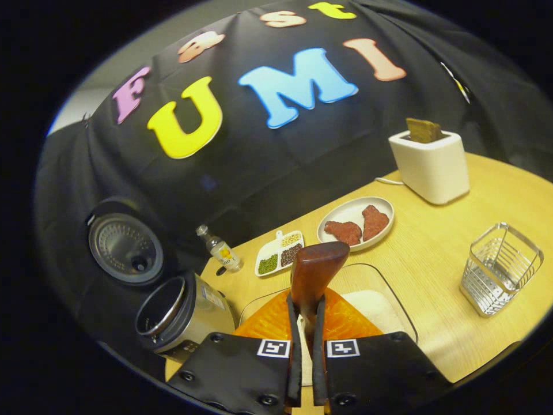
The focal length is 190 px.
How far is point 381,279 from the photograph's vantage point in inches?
10.38

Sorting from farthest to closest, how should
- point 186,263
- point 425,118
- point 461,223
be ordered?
point 186,263 > point 425,118 > point 461,223

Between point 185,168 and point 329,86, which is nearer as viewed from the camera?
point 329,86

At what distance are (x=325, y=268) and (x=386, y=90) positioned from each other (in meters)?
0.786

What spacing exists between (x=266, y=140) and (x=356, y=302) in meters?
0.614

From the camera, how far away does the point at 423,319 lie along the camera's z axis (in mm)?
143

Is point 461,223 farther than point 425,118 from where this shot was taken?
No

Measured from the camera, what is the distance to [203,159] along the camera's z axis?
66.1 cm

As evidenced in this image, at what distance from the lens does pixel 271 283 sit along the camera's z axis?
0.436 metres

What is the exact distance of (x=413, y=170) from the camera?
14.12 inches

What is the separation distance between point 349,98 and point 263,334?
2.438ft

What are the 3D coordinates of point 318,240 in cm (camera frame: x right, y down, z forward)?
(11.5, 10.5, 49.6)

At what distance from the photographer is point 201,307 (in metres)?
0.256

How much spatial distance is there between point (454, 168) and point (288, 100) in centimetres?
57.7

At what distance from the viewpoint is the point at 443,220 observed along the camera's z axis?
0.872ft

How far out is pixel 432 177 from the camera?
0.909ft

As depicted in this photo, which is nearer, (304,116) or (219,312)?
(219,312)

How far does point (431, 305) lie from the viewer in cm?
15.4

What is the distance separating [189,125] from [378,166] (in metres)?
0.773

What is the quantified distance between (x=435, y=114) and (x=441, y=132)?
480mm

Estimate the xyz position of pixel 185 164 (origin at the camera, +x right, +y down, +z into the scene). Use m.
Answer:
(-0.377, -0.195, 0.668)

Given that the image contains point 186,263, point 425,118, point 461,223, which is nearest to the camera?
point 461,223

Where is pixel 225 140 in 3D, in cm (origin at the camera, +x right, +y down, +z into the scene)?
(-20.0, -28.1, 63.2)
